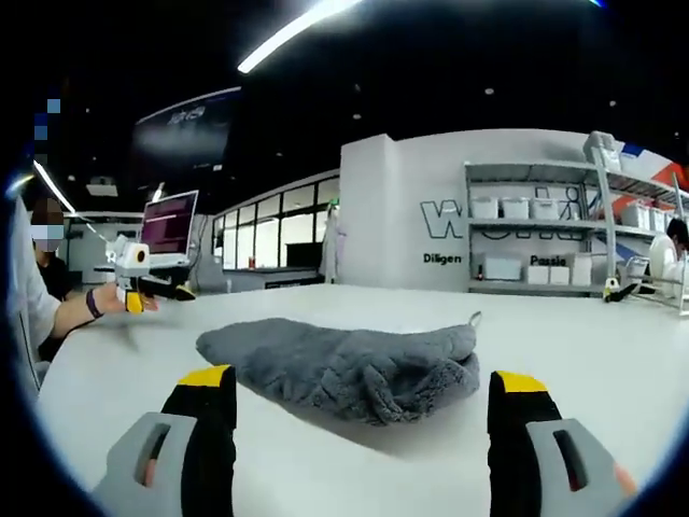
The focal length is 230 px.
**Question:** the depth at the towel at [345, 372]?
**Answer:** Roughly 0.177 m

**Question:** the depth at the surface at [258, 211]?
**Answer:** Roughly 5.083 m

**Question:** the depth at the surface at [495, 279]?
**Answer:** Roughly 1.930 m

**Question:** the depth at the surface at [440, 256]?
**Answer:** Roughly 2.551 m

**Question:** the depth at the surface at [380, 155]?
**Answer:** Roughly 2.657 m

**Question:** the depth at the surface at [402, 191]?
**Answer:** Roughly 2.759 m

